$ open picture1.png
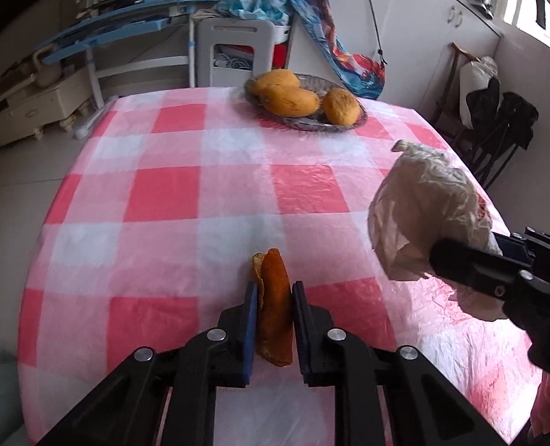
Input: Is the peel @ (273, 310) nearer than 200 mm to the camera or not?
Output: Yes.
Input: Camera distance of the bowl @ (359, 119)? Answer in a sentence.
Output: The bowl @ (359, 119) is at a depth of 247 mm.
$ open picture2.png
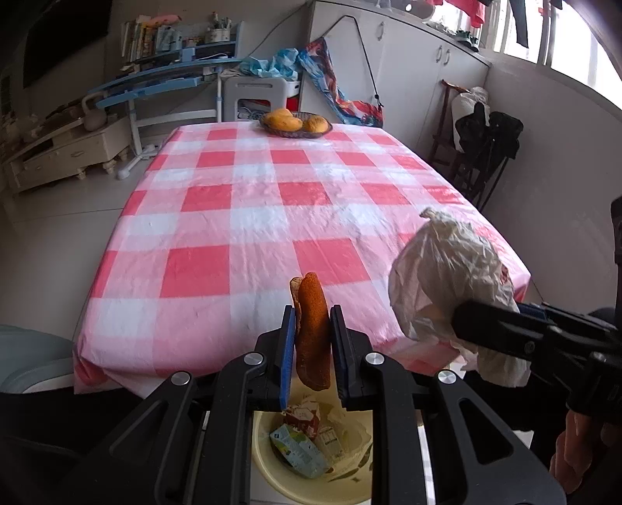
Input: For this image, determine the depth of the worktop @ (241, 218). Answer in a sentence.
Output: In camera coordinates, the worktop @ (241, 218) has a depth of 231 mm.
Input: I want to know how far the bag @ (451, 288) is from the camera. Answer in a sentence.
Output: The bag @ (451, 288) is at a depth of 92 mm.
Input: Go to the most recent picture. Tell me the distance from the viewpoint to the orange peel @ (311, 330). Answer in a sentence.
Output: The orange peel @ (311, 330) has a depth from the camera of 113 mm.
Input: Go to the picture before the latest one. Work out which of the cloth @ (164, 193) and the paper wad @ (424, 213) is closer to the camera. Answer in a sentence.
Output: Weighing the cloth @ (164, 193) against the paper wad @ (424, 213) for camera distance, the nearer is the paper wad.
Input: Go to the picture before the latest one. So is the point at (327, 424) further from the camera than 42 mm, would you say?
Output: Yes.
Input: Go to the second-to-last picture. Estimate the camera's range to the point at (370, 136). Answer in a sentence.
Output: Looking through the camera, the point at (370, 136) is about 257 mm away.
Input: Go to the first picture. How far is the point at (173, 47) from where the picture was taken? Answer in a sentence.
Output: The camera sees the point at (173, 47) at a depth of 915 mm.
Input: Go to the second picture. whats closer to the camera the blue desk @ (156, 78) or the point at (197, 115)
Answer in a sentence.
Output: Between the blue desk @ (156, 78) and the point at (197, 115), the one that comes first in depth is the blue desk @ (156, 78).
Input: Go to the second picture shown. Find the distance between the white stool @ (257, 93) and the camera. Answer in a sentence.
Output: In camera coordinates, the white stool @ (257, 93) has a depth of 1007 mm.
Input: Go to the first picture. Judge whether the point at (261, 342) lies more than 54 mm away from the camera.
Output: Yes.
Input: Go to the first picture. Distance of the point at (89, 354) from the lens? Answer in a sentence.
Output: The z-distance from the camera to the point at (89, 354) is 86 mm.
